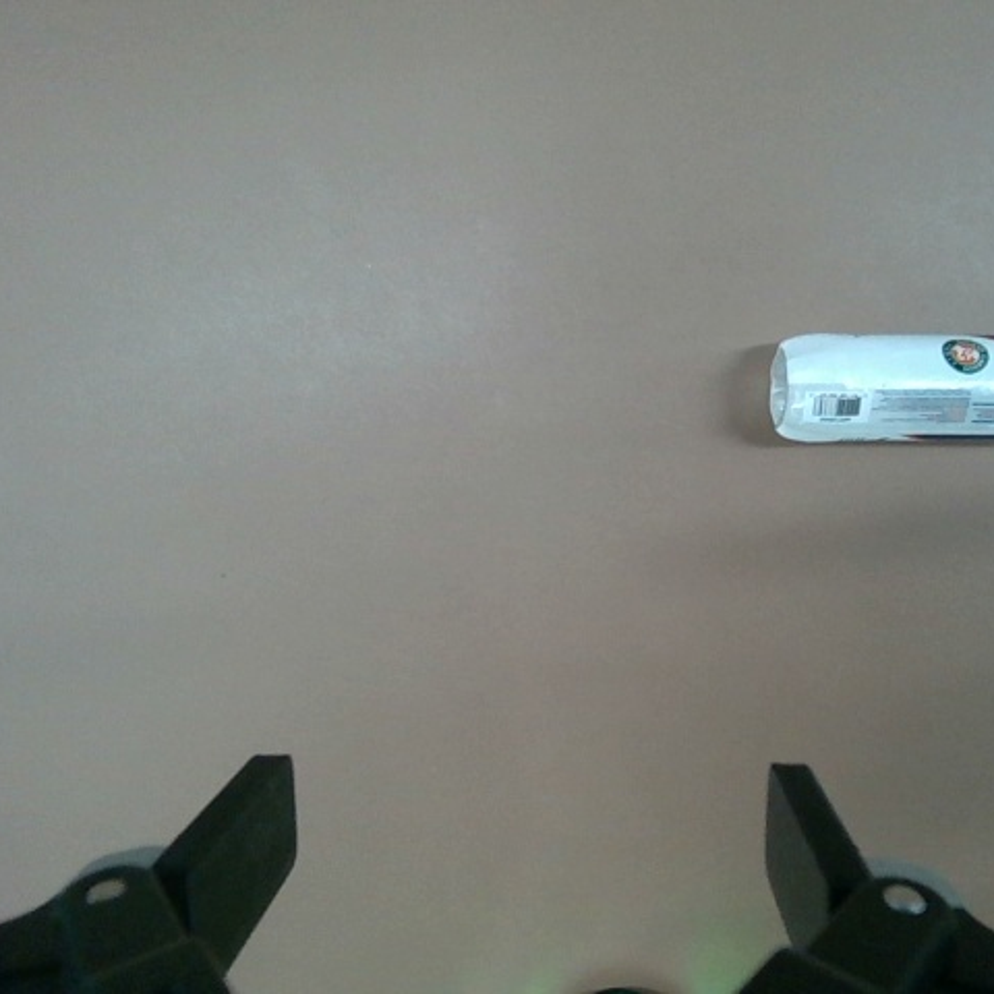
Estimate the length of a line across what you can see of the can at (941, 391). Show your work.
Physical size ≈ 6.8 cm
Edge pixels: (941, 336), (941, 437)
Size in the image = 437 − 336 = 101 px
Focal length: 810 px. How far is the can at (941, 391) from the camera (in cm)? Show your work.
Depth = focal length × physical size / size in the image = 810 × 6.8 / 101 = 54.5 cm
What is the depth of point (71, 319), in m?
0.608
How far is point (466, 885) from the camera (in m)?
0.689
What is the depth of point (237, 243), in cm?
59.5
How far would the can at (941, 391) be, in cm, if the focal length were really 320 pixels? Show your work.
Depth = focal length × physical size / size in the image = 320 × 6.8 / 101 = 21.5 cm
